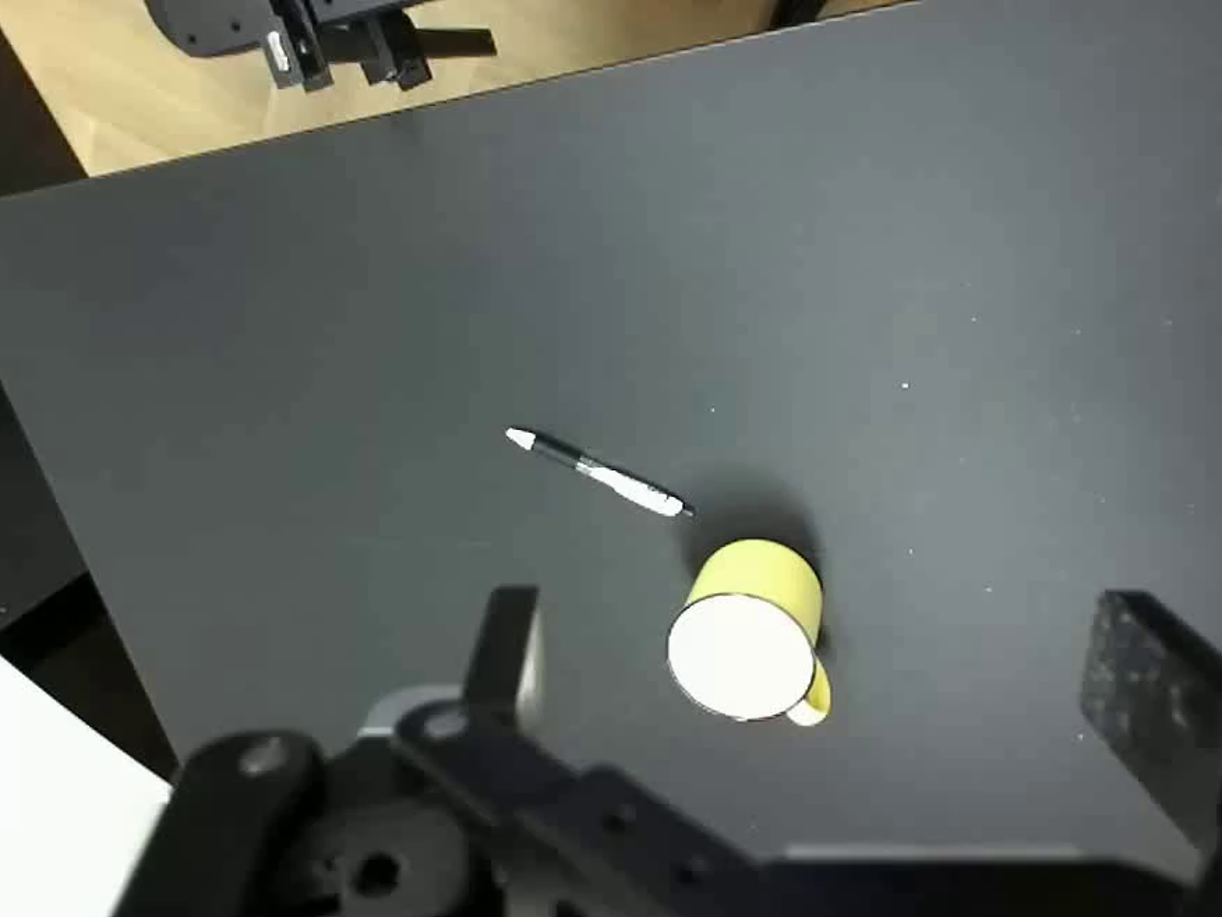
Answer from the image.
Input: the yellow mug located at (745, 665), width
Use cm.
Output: I'd put it at 9.3 centimeters.
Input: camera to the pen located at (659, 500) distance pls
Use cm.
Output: Roughly 70.5 centimeters.
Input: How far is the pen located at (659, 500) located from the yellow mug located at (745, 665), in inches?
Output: roughly 5.2 inches
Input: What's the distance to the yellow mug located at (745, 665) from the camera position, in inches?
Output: 25.4 inches from the camera.
